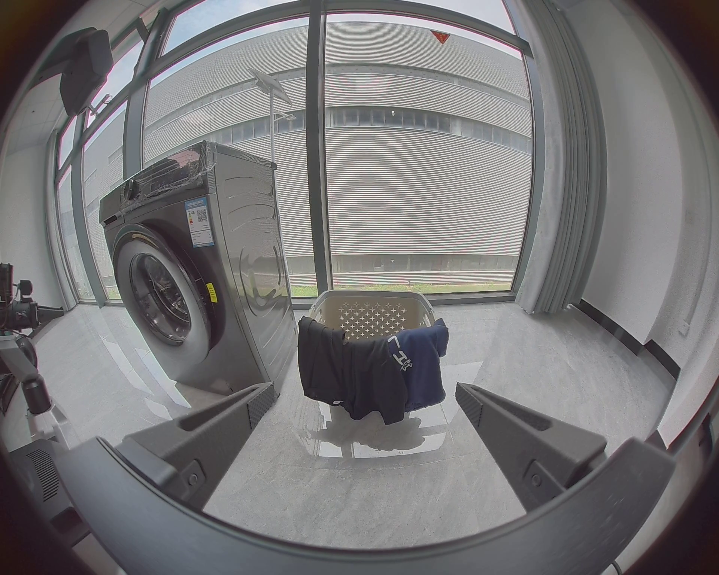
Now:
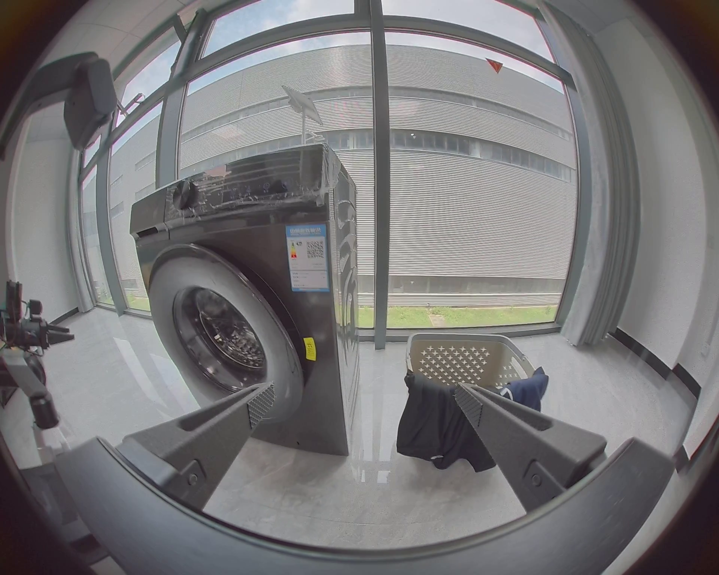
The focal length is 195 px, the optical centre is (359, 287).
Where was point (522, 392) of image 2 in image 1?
[410, 341]
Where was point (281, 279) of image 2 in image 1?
[187, 240]
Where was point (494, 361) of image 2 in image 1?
[413, 318]
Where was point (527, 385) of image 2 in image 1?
[416, 333]
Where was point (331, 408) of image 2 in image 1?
[241, 348]
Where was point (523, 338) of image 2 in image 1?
[474, 306]
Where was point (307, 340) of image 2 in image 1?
[208, 286]
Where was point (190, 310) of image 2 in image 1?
[142, 273]
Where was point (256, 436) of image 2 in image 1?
[204, 387]
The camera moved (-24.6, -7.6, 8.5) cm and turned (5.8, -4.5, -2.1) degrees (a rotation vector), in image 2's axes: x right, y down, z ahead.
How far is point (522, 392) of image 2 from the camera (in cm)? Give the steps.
In image 1: (410, 341)
Lens distortion: too large to triangulate
Estimated depth ≈ 35.7 cm
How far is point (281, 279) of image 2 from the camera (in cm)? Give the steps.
In image 1: (187, 240)
Lens distortion: too large to triangulate
Estimated depth ≈ 32.3 cm
